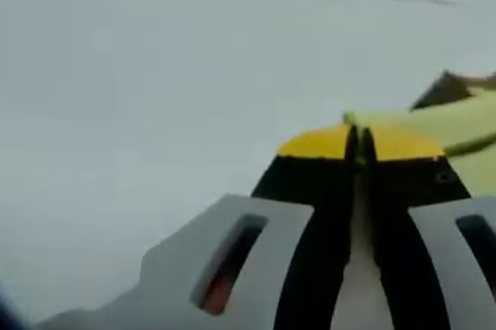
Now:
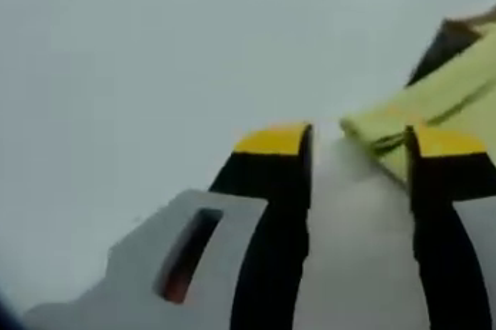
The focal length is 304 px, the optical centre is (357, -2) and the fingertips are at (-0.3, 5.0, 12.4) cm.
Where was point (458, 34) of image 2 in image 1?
[453, 88]
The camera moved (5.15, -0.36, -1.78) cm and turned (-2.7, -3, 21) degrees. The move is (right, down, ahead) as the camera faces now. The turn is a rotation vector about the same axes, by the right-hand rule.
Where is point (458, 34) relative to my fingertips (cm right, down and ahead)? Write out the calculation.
Match in image 1: (453, 88)
Lens distortion: too large to triangulate
Depth ≈ 23.9 cm
Right of the camera ≈ 8.3 cm
Down from the camera ≈ 3.0 cm
From the fingertips = (right, down, depth) - fingertips = (8.3, 3.0, 23.9) - (-0.3, 5.0, 12.4) = (8.6, -2.0, 11.5) cm
Between the fingers? no
